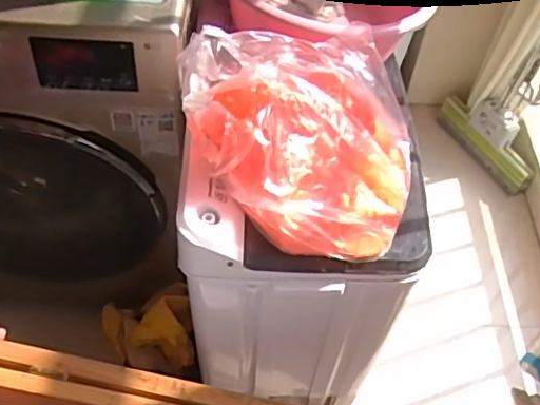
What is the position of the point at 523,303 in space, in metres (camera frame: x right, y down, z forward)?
(0.732, 0.291, 1.708)

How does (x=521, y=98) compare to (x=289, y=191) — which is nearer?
(x=289, y=191)

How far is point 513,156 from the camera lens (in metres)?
1.73

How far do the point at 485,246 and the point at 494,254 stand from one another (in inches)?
1.25

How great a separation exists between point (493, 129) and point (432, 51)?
0.29 meters

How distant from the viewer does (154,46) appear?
0.86 m

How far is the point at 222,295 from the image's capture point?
2.846ft

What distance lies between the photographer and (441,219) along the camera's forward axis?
67.63 inches

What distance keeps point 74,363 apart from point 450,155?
5.320ft

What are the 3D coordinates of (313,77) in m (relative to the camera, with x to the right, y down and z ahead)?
(0.058, -0.165, 0.792)

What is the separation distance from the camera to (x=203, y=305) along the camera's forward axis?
89.2cm

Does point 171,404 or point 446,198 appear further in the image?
point 446,198

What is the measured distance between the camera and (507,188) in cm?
172.3

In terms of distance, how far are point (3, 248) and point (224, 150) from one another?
0.90m

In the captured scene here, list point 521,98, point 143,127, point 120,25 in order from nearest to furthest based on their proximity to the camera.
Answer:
1. point 120,25
2. point 143,127
3. point 521,98

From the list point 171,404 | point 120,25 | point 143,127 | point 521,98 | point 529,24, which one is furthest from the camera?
point 521,98

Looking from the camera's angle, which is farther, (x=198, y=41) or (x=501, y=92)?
(x=501, y=92)

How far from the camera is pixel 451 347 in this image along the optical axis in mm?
1531

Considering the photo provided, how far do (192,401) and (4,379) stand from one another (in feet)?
0.44

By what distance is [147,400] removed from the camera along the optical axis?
0.43 m

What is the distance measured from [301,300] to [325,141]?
22.9 cm

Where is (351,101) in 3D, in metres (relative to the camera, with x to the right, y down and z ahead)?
(0.109, -0.134, 0.796)

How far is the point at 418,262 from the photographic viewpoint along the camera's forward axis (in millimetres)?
816
